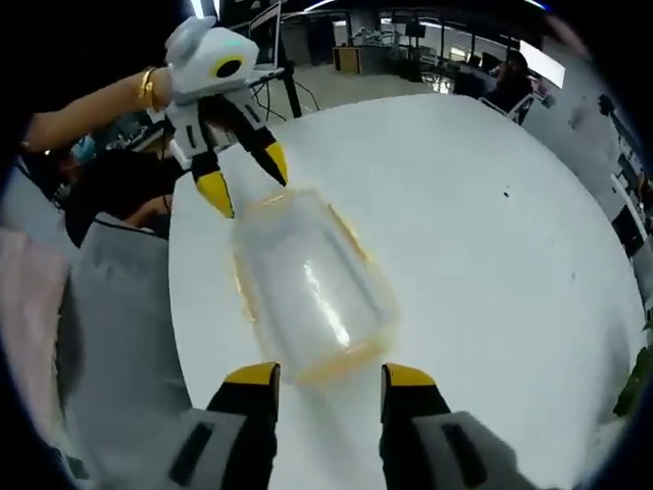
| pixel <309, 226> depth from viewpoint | 291 millimetres |
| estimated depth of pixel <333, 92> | 2549 millimetres |
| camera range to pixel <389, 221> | 278 millimetres |
